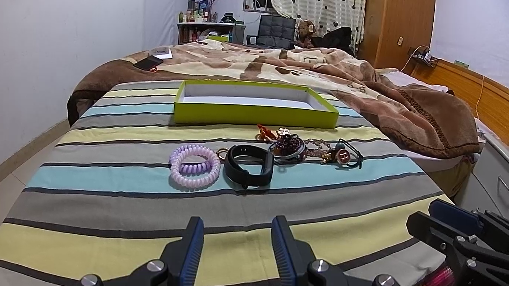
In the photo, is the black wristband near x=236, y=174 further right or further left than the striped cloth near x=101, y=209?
right
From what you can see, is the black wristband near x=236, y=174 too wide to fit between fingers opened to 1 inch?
yes
